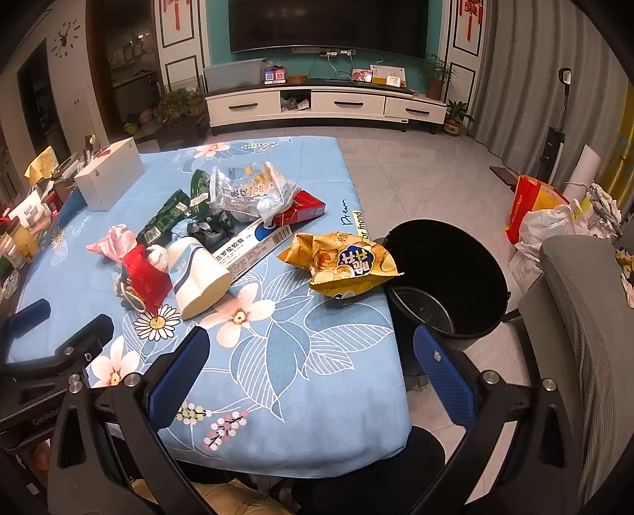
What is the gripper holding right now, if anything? Nothing
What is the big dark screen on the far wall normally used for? It is used for watching shows, films and other video.
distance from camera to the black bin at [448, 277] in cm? 42.7 centimeters
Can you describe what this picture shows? A living room with a table under a blue floral cloth, scattered with crumpled wrappers and a paper cup, beside a black bin, with robot grippers in the foreground and a TV on the far wall.
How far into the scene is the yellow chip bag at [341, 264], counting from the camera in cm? 27.9 centimeters
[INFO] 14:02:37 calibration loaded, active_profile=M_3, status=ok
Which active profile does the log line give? M_3
